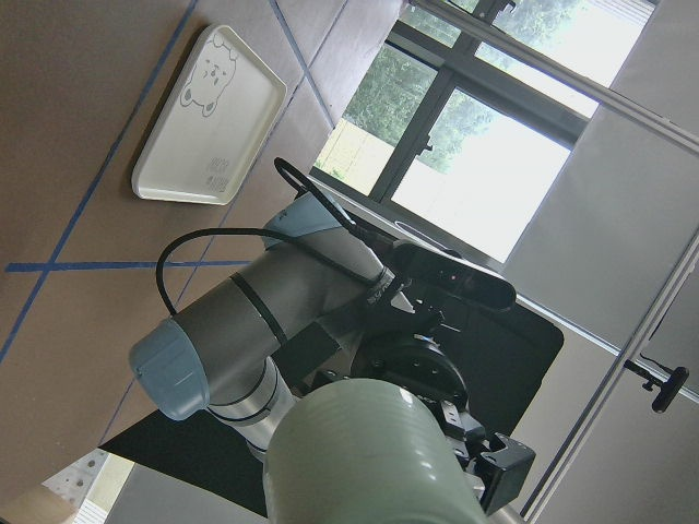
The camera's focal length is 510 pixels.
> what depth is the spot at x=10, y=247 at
18.0 inches from the camera.
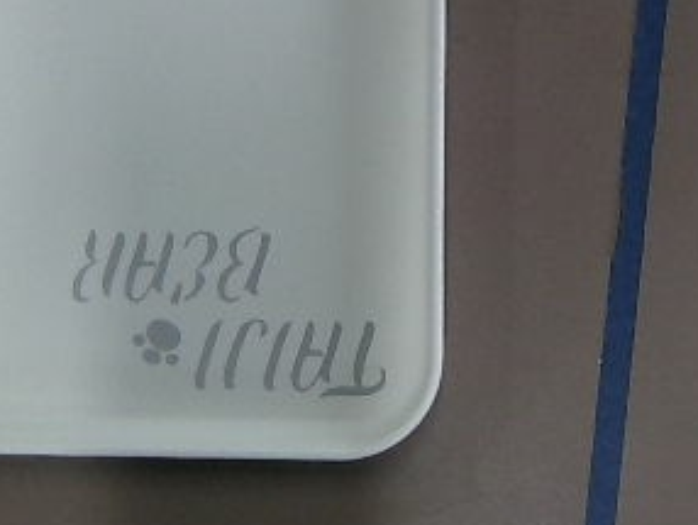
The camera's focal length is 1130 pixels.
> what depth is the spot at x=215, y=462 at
15.6 inches from the camera.
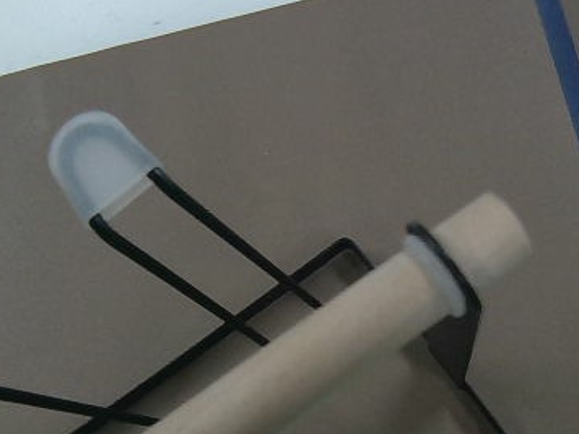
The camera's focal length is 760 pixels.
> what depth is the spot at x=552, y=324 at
11.5 inches from the camera.
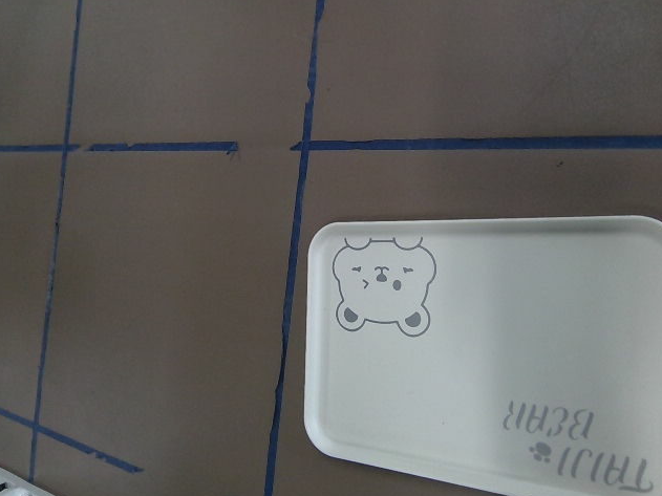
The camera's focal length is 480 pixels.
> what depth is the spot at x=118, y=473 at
23.7 inches from the camera.
